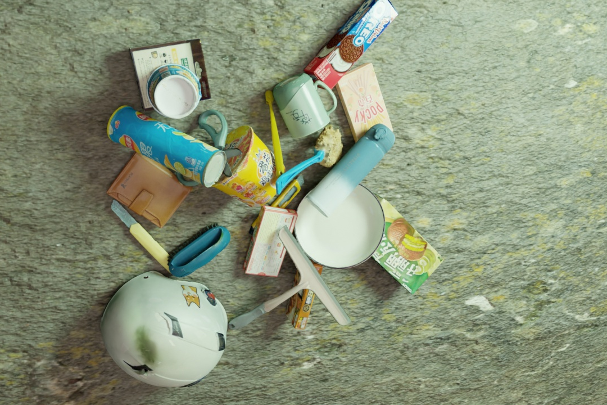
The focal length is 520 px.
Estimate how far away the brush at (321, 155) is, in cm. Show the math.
Edges: (339, 129), (278, 194)
Actual size parallel to the image plane ~ 17.4 cm
Size in pixels = sqrt((339 - 278)**2 + (194 - 129)**2) = 89 px
Distance = focal length * actual size / size in pixels = 520 * 17.4 / 89 = 101.7 cm
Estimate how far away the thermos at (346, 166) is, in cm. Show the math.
Edges: (389, 129), (315, 208)
Actual size parallel to the image plane ~ 22.4 cm
Size in pixels = sqrt((389 - 315)**2 + (208 - 129)**2) = 108 px
Distance = focal length * actual size / size in pixels = 520 * 22.4 / 108 = 107.9 cm
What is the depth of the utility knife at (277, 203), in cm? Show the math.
Edges: (249, 232), (304, 179)
Actual size parallel to the image plane ~ 16.4 cm
Size in pixels = sqrt((304 - 249)**2 + (232 - 179)**2) = 76 px
Distance = focal length * actual size / size in pixels = 520 * 16.4 / 76 = 112.2 cm
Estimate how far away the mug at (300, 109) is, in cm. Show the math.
Edges: (294, 76), (320, 130)
Actual size parallel to the image plane ~ 11.8 cm
Size in pixels = sqrt((320 - 294)**2 + (130 - 76)**2) = 60 px
Distance = focal length * actual size / size in pixels = 520 * 11.8 / 60 = 102.3 cm
